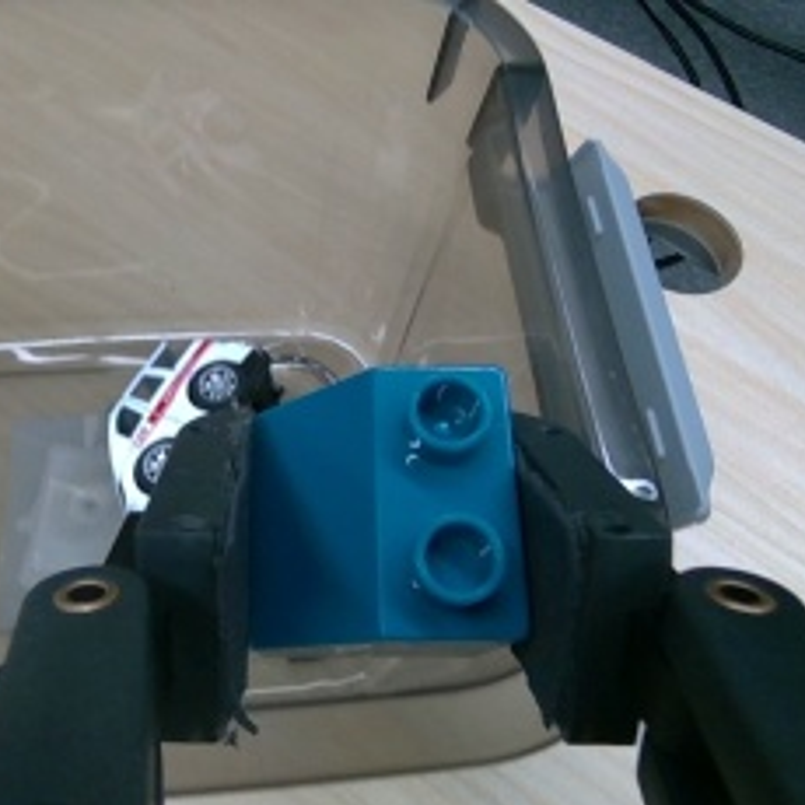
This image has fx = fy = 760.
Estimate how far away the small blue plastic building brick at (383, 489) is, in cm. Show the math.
True span ≈ 2.9 cm
Opposite edges: (380, 369), (389, 641)
Span in pixels = √((389 − 380)² + (641 − 369)²) = 272 px
Depth = focal length × true span / span in pixels = 760 × 2.9 / 272 = 8.1 cm
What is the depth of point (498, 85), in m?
0.157
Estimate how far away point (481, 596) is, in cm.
7.8
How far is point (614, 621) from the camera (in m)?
0.072
